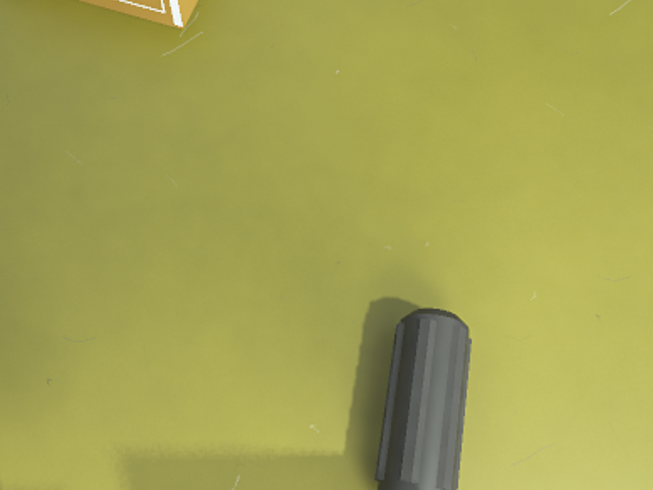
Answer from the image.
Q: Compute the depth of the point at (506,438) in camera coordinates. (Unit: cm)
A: roughly 21.5 centimetres
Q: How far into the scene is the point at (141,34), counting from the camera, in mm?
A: roughly 271 millimetres
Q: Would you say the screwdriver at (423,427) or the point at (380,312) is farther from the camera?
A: the point at (380,312)
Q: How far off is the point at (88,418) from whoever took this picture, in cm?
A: roughly 21.1 centimetres
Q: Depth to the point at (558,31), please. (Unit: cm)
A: roughly 28.1 centimetres
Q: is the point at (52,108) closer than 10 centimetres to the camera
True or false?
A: false
